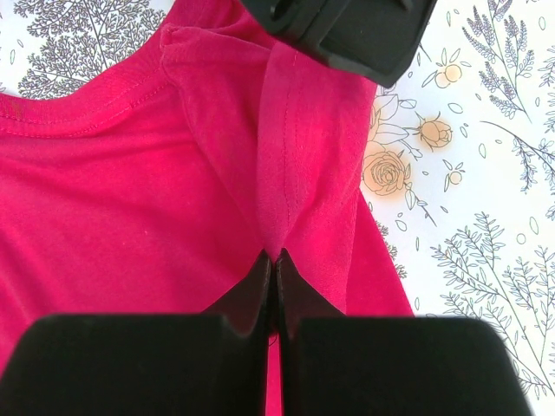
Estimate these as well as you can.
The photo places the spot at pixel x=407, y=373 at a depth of 3.0 centimetres.
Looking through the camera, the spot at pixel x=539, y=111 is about 20.5 centimetres away.
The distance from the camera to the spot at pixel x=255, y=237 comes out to 20.3 centimetres.
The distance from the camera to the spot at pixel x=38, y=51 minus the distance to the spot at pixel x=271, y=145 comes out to 4.5 centimetres.
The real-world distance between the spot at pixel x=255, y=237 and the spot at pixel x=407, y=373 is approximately 17.4 centimetres.
